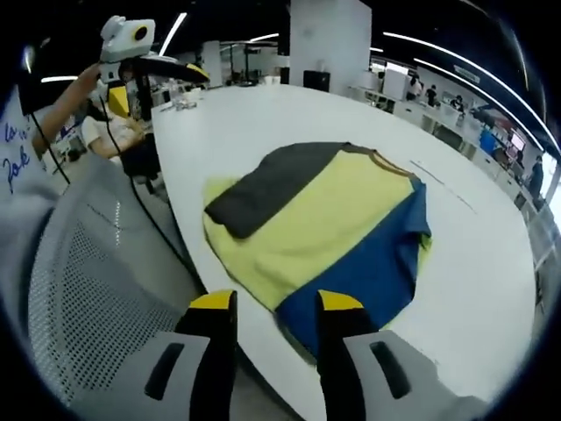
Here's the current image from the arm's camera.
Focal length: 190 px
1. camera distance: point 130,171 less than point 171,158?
no
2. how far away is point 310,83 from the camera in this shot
2.281 m
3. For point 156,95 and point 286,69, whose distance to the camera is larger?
point 156,95
